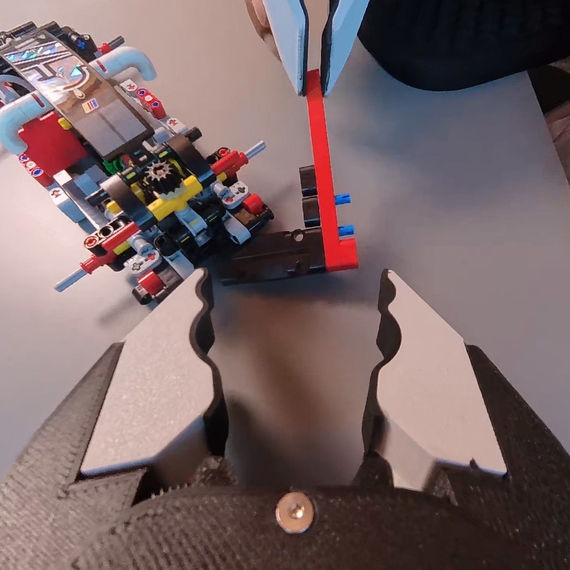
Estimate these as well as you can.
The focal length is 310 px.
Q1. Identify whichever of the grey table at (428,177) and the surface at (560,29) lies farther from the camera.
A1. the surface at (560,29)

Q2. Identify whichever of the long red L-shaped beam at (321,173) and the black sleeve at (468,20) lies farther from the camera.
A2. the black sleeve

Q3. Identify whichever of the surface at (260,139) and the surface at (66,315) lies farther from the camera.
A3. the surface at (260,139)

Q4. Identify whichever of the surface at (47,223) and the surface at (362,98) lies farther from the camera.
A4. the surface at (362,98)

Q5. Next, the distance between the black sleeve at (468,20) and the long red L-shaped beam at (321,173). Give it in cm.
A5. 21.3 centimeters

Q6. what is distance of the surface at (364,288) to the camera
Give it in cm.
A6. 17.1 centimeters

Q7. Give me the range from the camera to the surface at (0,330). Give it in cm.
A7. 16.7 centimeters

Q8. Find the distance between the grey table at (428,177) and the surface at (260,139). Give it in cm.
A8. 11.6 centimeters

